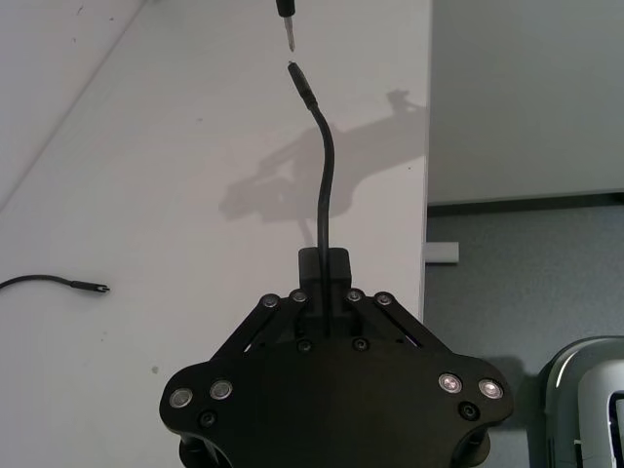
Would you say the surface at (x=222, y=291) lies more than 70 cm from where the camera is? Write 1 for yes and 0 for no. 0
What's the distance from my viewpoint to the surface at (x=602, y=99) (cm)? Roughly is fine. around 99 cm
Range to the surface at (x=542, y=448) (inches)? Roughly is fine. around 38 in
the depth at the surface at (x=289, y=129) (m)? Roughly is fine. around 0.40 m
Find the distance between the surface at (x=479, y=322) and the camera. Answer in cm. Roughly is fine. around 120 cm
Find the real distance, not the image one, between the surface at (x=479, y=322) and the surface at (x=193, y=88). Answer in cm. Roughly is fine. around 107 cm
